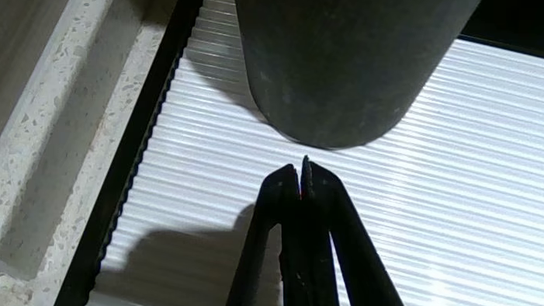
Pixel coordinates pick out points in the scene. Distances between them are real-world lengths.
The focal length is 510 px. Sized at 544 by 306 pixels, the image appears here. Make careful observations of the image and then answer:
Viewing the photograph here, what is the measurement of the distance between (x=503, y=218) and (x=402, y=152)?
41mm

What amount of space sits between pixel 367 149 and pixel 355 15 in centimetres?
7.6

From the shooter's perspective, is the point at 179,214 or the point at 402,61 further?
the point at 179,214

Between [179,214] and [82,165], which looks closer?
[179,214]

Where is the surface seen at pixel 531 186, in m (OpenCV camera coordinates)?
(0.092, 0.012, 0.179)

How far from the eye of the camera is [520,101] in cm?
19.6

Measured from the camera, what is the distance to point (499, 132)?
189 millimetres

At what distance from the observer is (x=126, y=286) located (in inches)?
6.16

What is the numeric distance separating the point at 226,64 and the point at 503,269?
0.123m

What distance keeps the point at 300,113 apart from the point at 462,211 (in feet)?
0.216

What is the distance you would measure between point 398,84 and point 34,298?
0.595 ft

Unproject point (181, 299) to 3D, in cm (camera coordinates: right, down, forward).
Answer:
(-2.9, 4.6, 15.5)

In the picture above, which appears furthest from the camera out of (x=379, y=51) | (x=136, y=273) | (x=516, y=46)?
(x=516, y=46)

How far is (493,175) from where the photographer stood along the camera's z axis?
0.180m

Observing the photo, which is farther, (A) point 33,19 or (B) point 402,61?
(A) point 33,19

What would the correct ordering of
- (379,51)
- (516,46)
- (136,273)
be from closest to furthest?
1. (379,51)
2. (136,273)
3. (516,46)

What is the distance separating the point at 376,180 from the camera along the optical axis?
0.177 meters

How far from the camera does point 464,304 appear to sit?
15.8cm

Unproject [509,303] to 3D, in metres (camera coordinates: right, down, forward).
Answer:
(0.076, 0.048, 0.159)

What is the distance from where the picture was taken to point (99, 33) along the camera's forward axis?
240mm

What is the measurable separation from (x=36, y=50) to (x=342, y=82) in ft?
0.489

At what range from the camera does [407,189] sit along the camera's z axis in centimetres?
17.6

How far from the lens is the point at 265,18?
0.428ft
